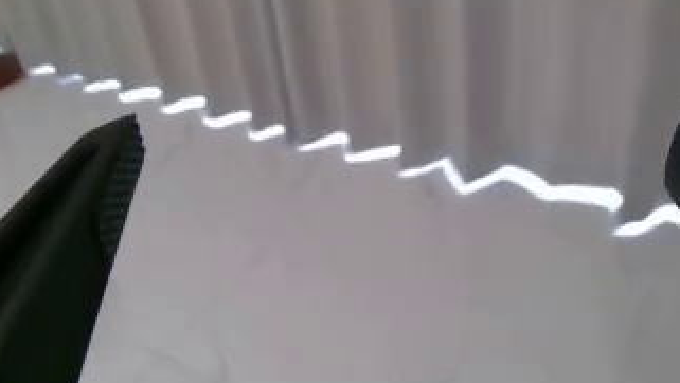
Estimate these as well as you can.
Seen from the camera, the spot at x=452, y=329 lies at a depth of 1.33 m.
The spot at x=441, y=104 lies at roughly 1.64 m from the camera.
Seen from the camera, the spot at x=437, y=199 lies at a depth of 1.62 m.
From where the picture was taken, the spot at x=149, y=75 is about 2.13 m away.
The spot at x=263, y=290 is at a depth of 1.44 m.
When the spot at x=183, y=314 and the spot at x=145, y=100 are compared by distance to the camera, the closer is the spot at x=183, y=314.
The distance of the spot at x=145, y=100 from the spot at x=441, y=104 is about 0.96 m.
